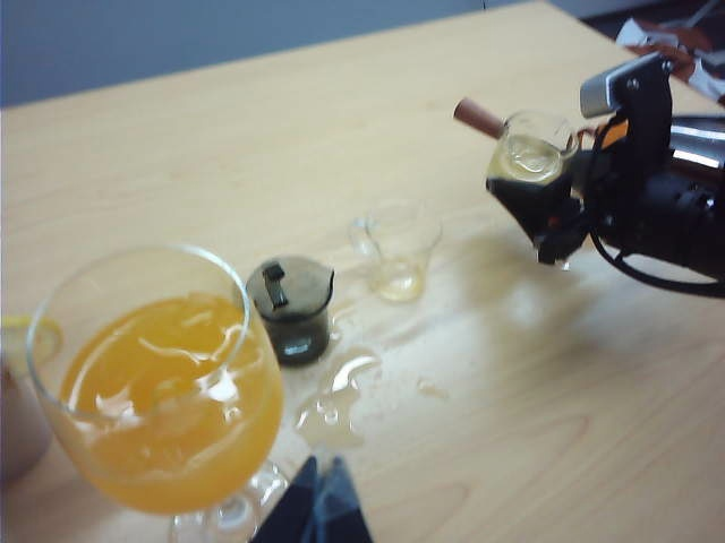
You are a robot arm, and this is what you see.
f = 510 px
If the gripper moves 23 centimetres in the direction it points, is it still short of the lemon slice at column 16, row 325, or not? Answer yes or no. no
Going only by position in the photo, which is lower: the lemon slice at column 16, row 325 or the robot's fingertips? the robot's fingertips
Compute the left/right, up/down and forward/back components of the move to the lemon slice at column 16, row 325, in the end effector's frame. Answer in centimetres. left by 17.0 centimetres, down by 6.9 centimetres, forward by 14.6 centimetres
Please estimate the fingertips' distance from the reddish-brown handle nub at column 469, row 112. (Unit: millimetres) 387 millimetres
